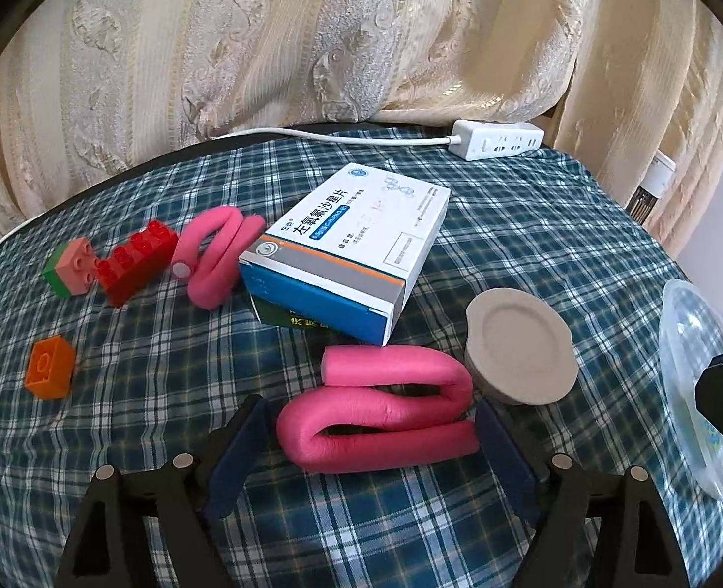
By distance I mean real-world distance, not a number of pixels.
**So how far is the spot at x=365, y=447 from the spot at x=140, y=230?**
~242 millimeters

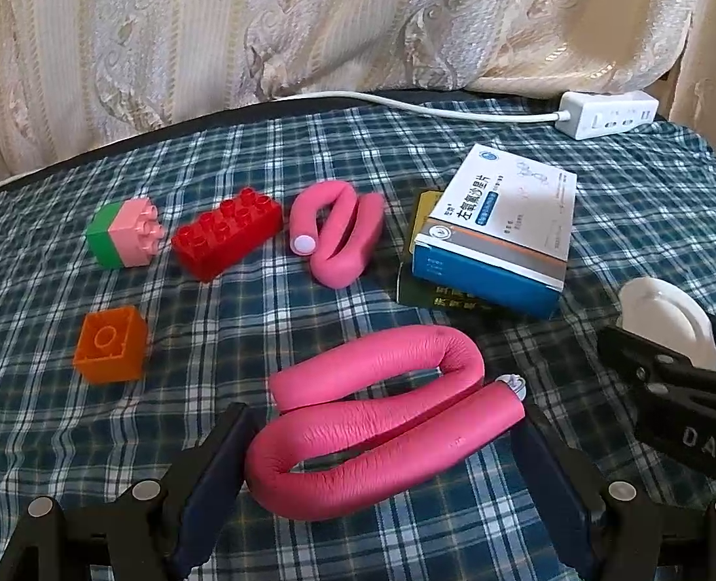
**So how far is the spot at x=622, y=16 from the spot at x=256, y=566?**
~512 millimeters

